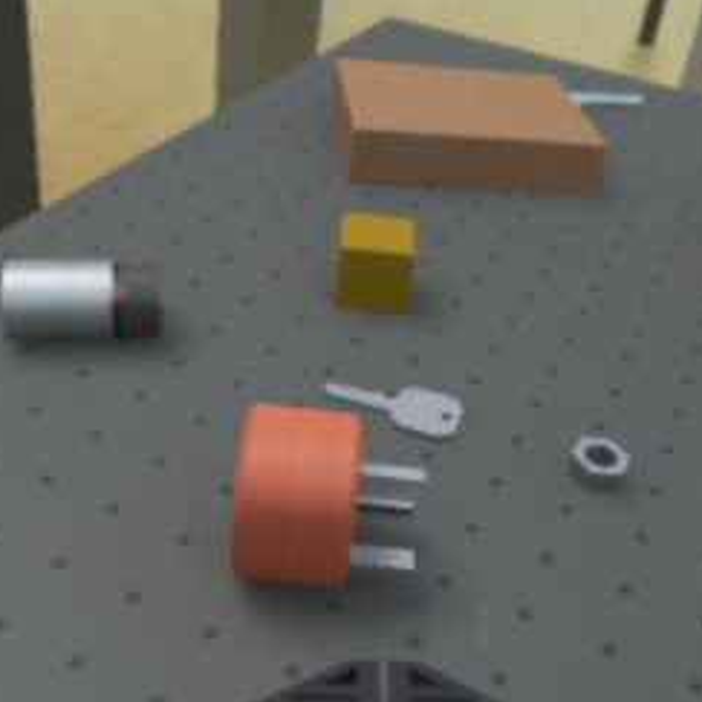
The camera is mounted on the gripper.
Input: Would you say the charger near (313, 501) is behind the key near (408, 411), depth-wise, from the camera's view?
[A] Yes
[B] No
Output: B
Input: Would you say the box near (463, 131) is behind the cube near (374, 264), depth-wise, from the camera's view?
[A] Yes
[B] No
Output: A
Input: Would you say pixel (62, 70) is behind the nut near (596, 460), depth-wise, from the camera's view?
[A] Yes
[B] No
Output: A
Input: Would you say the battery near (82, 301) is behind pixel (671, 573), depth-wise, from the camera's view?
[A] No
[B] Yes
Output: B
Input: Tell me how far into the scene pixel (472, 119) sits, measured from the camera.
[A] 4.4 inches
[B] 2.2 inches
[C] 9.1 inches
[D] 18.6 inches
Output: D
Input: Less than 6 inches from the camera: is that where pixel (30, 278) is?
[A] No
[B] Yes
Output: A
